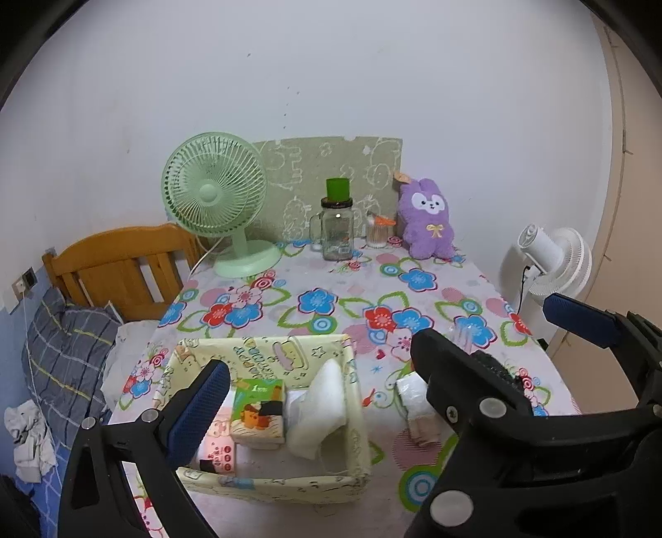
Q: How much distance separates the camera from the point at [380, 463]?
A: 22.7 centimetres.
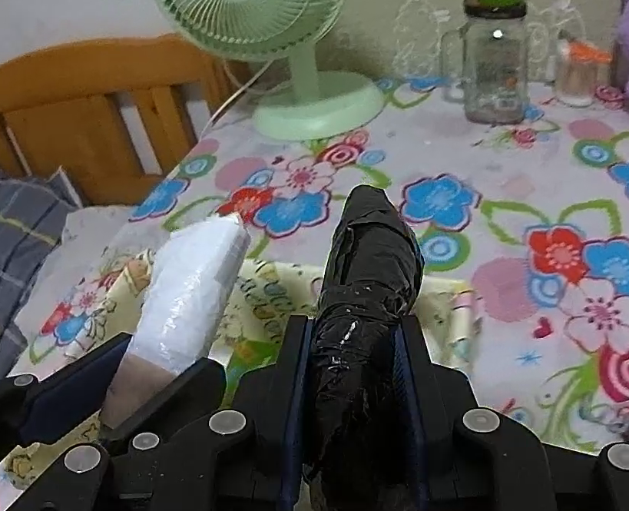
Q: How much distance separates the camera from the point at [163, 330]?
A: 15.0 centimetres.
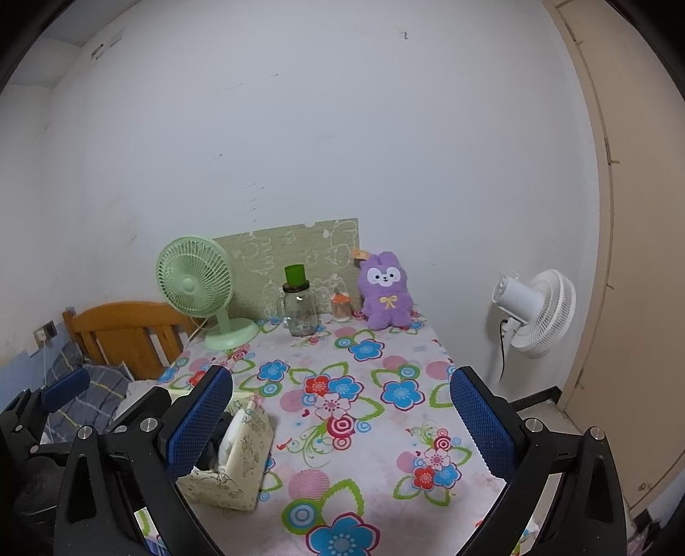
Q: How much distance separates the camera from the point at [148, 147]?
A: 62.8 centimetres.
